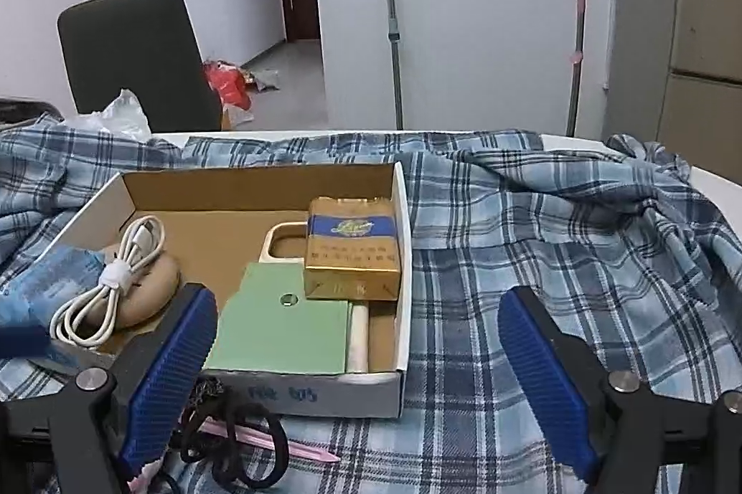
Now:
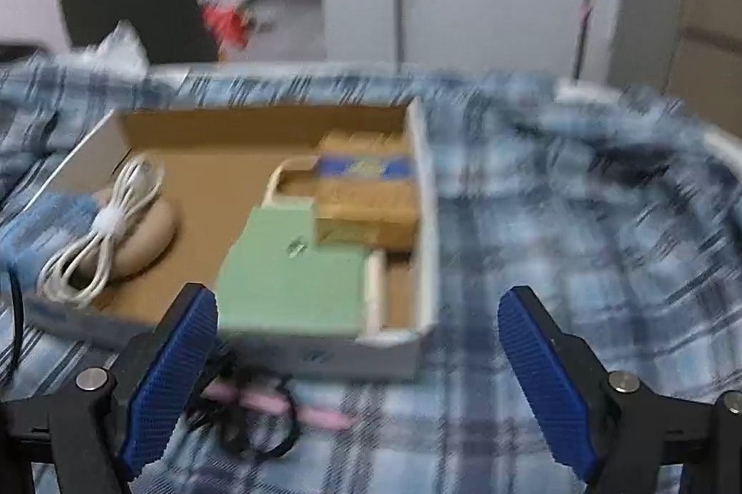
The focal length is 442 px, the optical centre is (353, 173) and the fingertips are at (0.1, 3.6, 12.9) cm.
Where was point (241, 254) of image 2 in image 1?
[238, 305]
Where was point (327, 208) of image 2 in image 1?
[317, 263]
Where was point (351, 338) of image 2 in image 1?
[338, 377]
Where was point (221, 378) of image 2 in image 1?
[216, 417]
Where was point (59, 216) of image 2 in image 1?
[70, 268]
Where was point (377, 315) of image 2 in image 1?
[362, 359]
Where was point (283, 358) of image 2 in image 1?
[274, 397]
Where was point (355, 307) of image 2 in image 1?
[342, 352]
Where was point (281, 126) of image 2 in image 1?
[275, 190]
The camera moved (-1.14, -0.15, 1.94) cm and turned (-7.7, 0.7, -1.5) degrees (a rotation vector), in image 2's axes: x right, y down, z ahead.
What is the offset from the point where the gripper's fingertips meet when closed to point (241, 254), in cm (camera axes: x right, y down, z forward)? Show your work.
Match in image 1: (238, 305)
Lens distortion: too large to triangulate
Depth by eye ≈ 22.0 cm
Right of the camera ≈ -5.8 cm
Down from the camera ≈ 4.2 cm
Offset = (right, down, depth) − fingertips = (-5.8, 4.2, 22.0) − (0.1, 3.6, 12.9) = (-5.9, 0.6, 9.1) cm
Is that point where the fingertips would close? no
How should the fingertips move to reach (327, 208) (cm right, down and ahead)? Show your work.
Match in image 1: (317, 263)
Lens distortion: too large to triangulate
Depth by eye ≈ 22.1 cm
Right of the camera = (x − centre x) × depth / focal length = (327 − 353) × 22.1 / 442 = -1.3 cm
Down from the camera = (y − centre y) × depth / focal length = (208 − 173) × 22.1 / 442 = 1.8 cm
Offset = (right, down, depth) − fingertips = (-1.3, 1.8, 22.1) − (0.1, 3.6, 12.9) = (-1.4, -1.8, 9.2) cm
Is that point where the fingertips would close? no
